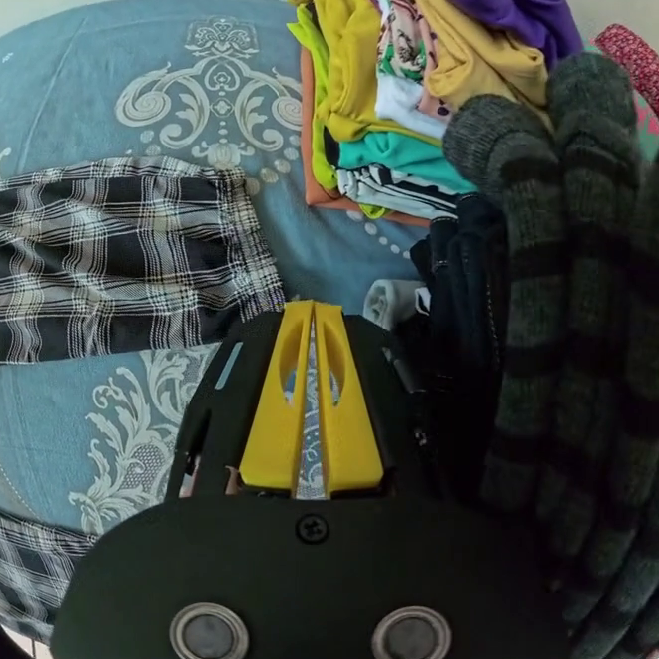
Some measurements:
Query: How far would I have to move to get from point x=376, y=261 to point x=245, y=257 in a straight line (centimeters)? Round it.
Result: 14 cm.
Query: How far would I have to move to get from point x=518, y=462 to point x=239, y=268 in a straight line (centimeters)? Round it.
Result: 24 cm.
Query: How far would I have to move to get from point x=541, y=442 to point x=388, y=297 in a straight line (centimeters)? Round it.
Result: 16 cm.
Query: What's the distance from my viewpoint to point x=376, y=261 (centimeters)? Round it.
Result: 29 cm.
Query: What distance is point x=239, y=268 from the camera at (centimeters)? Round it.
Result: 23 cm.
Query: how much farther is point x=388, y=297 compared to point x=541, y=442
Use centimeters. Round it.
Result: 14 cm.
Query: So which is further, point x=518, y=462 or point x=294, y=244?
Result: Point x=294, y=244.
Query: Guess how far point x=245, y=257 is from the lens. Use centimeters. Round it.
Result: 24 cm.
